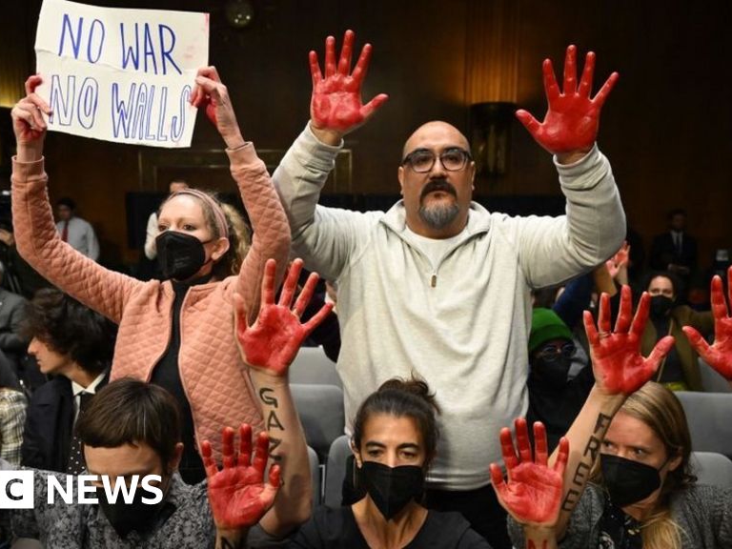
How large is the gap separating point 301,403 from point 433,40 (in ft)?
20.4

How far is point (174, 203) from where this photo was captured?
1.82 metres

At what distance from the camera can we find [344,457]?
2363mm

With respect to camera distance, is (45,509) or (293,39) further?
(293,39)

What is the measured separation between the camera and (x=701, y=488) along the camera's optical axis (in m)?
1.70

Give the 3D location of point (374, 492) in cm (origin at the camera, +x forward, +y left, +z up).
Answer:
(155, -2, -43)

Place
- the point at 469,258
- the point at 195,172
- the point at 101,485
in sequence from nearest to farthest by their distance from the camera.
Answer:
the point at 101,485 < the point at 469,258 < the point at 195,172

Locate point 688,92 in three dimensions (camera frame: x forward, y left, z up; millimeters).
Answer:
(8511, -3496, 1967)

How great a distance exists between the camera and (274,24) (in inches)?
329

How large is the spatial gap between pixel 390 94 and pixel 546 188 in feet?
6.52

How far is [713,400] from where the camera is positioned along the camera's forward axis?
9.44ft

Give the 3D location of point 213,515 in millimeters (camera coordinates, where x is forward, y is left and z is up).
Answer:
(1483, 289, -454)

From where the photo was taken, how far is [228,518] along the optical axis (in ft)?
4.56

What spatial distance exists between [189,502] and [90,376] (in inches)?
33.8

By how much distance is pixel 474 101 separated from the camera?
27.3ft

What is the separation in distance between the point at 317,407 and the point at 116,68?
156cm

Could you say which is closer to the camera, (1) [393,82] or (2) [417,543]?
(2) [417,543]

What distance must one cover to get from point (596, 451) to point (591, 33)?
25.5 ft

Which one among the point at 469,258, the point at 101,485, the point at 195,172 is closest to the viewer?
the point at 101,485

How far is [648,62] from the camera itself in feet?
27.8

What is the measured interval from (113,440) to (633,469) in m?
1.03

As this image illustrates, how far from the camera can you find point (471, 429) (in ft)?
5.54
